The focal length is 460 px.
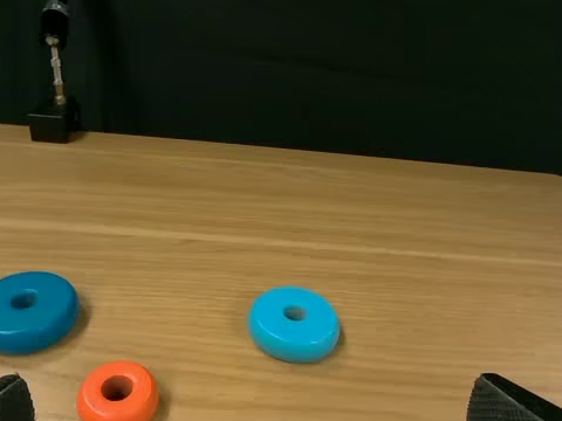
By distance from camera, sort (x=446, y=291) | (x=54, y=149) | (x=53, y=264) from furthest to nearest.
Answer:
(x=54, y=149)
(x=446, y=291)
(x=53, y=264)

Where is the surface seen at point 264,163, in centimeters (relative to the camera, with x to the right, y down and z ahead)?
(-2.2, -5.8, 57.0)

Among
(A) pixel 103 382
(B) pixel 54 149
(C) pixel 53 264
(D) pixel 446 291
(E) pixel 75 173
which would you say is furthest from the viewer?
(B) pixel 54 149

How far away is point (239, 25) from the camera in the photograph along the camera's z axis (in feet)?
2.080

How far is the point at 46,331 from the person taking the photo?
270 mm

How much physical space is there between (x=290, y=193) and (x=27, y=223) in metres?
0.267

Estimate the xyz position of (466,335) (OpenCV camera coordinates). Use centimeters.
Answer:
(13.8, 9.4, 34.4)

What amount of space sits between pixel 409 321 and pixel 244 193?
0.224 m

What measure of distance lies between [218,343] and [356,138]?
0.476 meters

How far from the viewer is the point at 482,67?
66.1 centimetres

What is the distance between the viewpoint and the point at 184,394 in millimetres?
263

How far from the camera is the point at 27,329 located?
266 mm

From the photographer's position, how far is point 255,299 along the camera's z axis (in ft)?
1.134

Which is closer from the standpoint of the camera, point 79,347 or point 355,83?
point 79,347

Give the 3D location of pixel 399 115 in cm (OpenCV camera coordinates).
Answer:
(17.3, -14.0, 69.1)

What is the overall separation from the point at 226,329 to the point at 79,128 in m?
0.432

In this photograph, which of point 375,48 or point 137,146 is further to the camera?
point 375,48

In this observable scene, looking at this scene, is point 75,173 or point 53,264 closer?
point 53,264

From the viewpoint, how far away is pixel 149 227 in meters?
0.414

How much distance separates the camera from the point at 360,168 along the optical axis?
0.592 metres

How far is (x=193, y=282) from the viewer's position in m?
0.355

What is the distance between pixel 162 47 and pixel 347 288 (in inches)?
18.07

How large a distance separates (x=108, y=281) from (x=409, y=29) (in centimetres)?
52.1
